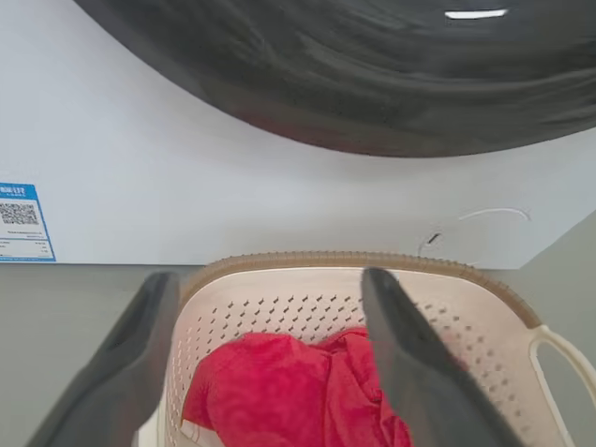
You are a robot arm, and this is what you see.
Please tell me the depth of point <35, 62> as seen from the camera. A rough figure will do.
Answer:
~278 mm
Please tell me the depth of point <294, 111> as seen from the camera. A rough figure will do.
Answer:
~281 mm
Please tell me the depth of point <318, 25> as seen from the camera. A rough figure will do.
Answer:
~254 mm
Please tell me the depth of point <532, 87> as seen from the camera. A rough figure will do.
Answer:
~297 mm
